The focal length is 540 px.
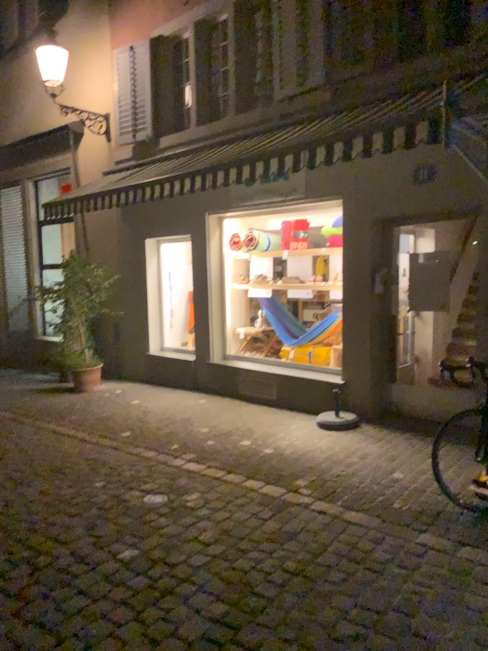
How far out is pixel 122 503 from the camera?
394 cm

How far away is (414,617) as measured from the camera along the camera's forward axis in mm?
2559

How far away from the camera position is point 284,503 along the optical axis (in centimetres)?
385

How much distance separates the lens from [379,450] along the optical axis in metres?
4.77

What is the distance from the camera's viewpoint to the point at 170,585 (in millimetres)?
2877

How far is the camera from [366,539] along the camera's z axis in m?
3.32

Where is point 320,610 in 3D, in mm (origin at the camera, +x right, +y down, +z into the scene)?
(376, 1419, 2627)

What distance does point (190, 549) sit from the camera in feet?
10.7

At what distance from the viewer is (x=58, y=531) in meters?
3.52

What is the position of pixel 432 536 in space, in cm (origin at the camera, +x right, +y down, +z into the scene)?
(116, 134, 332)

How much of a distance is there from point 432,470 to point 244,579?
1502 millimetres

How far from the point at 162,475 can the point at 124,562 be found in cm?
136

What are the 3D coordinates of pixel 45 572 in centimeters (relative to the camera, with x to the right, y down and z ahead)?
(-110, 142, 303)

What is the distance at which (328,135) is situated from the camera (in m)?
4.50
